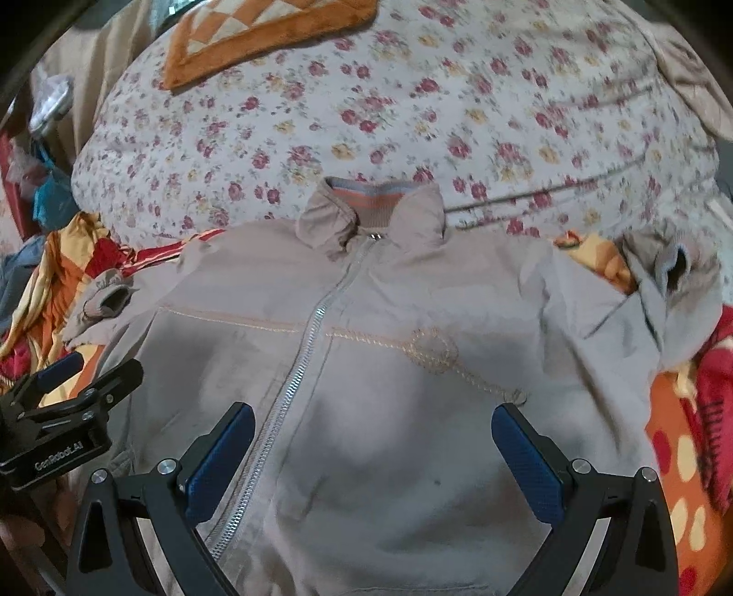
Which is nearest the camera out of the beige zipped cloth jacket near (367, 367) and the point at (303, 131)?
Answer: The beige zipped cloth jacket near (367, 367) is nearer the lens.
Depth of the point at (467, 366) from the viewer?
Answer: 17.8 cm, roughly.
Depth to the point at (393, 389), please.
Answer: The depth is 17.3 cm.
